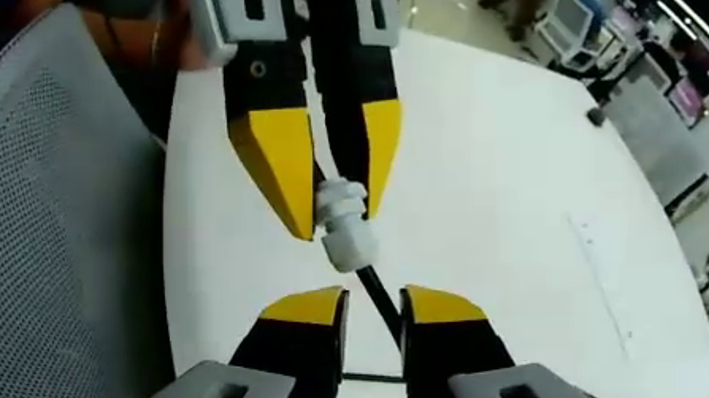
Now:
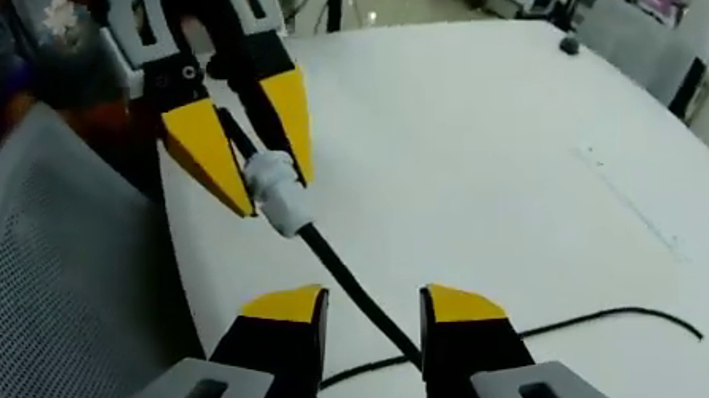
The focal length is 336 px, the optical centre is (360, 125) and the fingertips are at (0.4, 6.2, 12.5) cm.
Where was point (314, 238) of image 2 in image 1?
[369, 278]
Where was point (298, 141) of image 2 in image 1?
[378, 176]
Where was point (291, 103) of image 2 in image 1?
[384, 136]
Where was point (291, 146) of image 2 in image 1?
[368, 179]
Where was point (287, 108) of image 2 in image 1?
[380, 140]
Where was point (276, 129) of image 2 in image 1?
[362, 159]
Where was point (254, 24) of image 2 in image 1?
[372, 34]
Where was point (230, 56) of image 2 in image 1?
[332, 57]
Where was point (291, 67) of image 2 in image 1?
[394, 95]
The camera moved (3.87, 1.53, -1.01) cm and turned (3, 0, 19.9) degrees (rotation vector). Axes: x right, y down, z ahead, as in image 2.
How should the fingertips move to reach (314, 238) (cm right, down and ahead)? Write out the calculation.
Match in image 1: (369, 278)
Lens distortion: small
Without the rotation = (369, 278) rotated by (-3, 0, -19.9) degrees = (425, 287)
Disparity in x = 425 - 314 = 111 px
Pixels from centre = 425 - 360 = 65 px
Depth = (focal length × move right - pixels from centre × move ahead) / disparity = (336 × 3.87 - 65 × (-1.01)) / 111 = (1300.32 - (-65.65)) / 111 = 1365.97 / 111 = 12.3 cm
Right of the camera ≈ -1.8 cm
Down from the camera ≈ 4.3 cm
Offset = (right, down, depth) - fingertips = (-1.8, 4.3, 12.3) - (0.4, 6.2, 12.5) = (-2.2, -1.9, -0.2) cm
Between the fingers? no
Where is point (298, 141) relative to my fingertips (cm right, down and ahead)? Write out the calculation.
Match in image 1: (378, 176)
Lens distortion: small
Without the rotation = (378, 176) rotated by (-3, 0, -19.9) degrees = (398, 185)
Disparity in x = 398 - 298 = 100 px
Pixels from centre = 398 - 360 = 38 px
Depth = (focal length × move right - pixels from centre × move ahead) / disparity = (336 × 3.87 - 38 × (-1.01)) / 100 = (1300.32 - (-38.38)) / 100 = 1338.7 / 100 = 13.4 cm
Right of the camera = (x - centre x) × depth / focal length = (298 - 360) × 13.4 / 336 = -2.5 cm
Down from the camera = (y - centre y) × depth / focal length = (141 - 125) × 13.4 / 336 = 0.6 cm
Offset = (right, down, depth) - fingertips = (-2.5, 0.6, 13.4) - (0.4, 6.2, 12.5) = (-2.9, -5.6, 0.9) cm
Between the fingers? no
